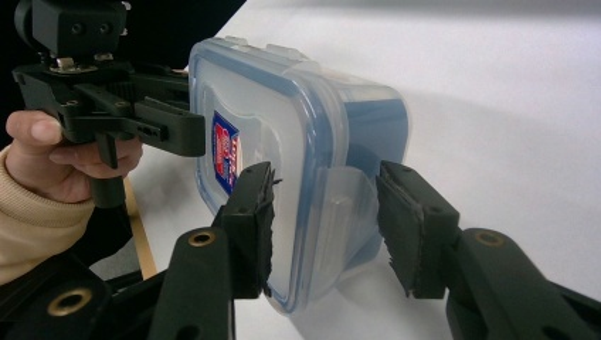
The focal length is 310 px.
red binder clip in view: 0.
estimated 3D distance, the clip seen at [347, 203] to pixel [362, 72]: 157 millimeters.
